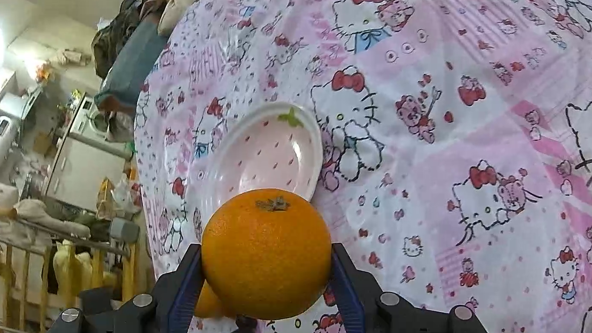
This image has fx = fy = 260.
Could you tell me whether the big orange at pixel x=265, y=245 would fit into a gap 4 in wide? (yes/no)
yes
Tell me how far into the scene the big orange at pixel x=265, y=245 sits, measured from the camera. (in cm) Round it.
10 cm
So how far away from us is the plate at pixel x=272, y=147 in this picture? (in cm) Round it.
35 cm
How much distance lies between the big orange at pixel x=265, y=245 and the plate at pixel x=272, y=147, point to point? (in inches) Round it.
10 in
